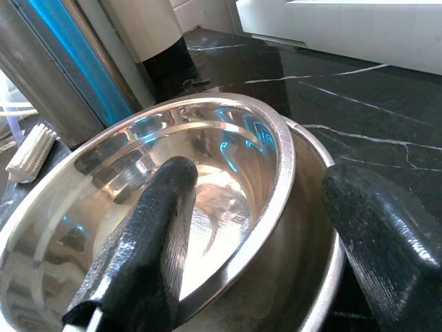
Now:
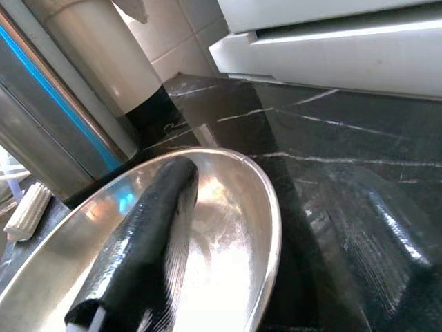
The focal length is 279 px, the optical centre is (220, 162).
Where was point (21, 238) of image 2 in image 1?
[23, 180]
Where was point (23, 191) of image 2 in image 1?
[22, 131]
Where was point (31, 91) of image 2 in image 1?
[45, 17]
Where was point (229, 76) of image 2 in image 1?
[253, 36]
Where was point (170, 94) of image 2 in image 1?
[188, 48]
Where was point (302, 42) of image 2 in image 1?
[350, 6]
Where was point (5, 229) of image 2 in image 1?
[7, 169]
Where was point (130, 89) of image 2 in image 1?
[149, 35]
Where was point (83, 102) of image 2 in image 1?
[102, 39]
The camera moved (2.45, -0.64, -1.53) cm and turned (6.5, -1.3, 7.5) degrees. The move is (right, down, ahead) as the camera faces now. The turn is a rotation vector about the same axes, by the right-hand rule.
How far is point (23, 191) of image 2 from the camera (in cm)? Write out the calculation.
Same point in image 1: (22, 131)
Lens distortion: small
Without the rotation = (22, 131) rotated by (-6.5, 1.3, -7.5) degrees = (31, 188)
Parallax in x = 31 − 23 = 8 px, too small to triangulate
Depth by eye ≈ 41.3 cm
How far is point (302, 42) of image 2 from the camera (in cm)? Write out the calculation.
Same point in image 1: (350, 6)
Lens distortion: small
Without the rotation = (350, 6) rotated by (-6.5, 1.3, -7.5) degrees = (332, 29)
Parallax in x = 332 − 302 = 30 px
Pixels from centre = 332 − 220 = 112 px
Depth = (focal length × move right − pixels from centre × move ahead) / parallax = (279 × 2.45 − 112 × (-1.53)) / 30 = (683.55 − (-171.36)) / 30 = 854.91 / 30 = 28.5 cm
